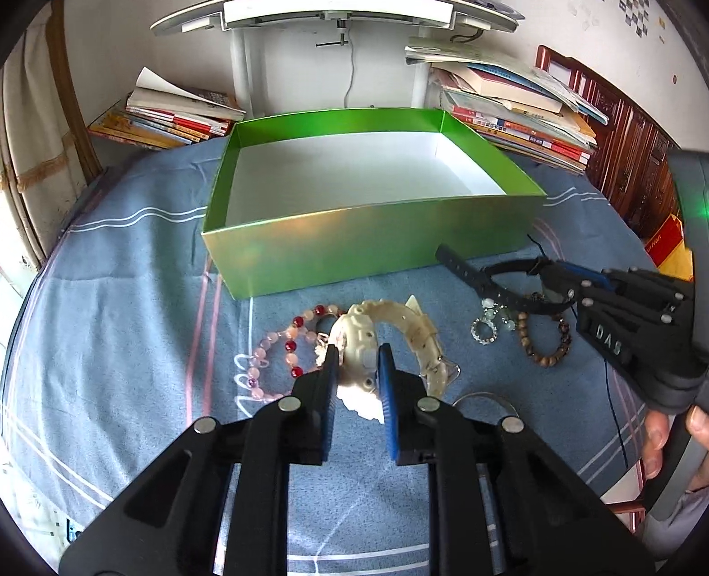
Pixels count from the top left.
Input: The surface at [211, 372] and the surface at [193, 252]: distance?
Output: The distance is about 13.1 cm.
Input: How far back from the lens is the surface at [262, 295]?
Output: Depth: 21.5 cm.
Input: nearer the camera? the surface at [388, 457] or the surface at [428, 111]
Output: Closer: the surface at [388, 457]
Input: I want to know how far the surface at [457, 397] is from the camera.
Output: The surface at [457, 397] sits about 17.0 cm away.
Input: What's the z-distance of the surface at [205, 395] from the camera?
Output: I'd estimate 16.3 cm.
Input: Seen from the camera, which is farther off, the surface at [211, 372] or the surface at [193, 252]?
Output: Farther: the surface at [193, 252]
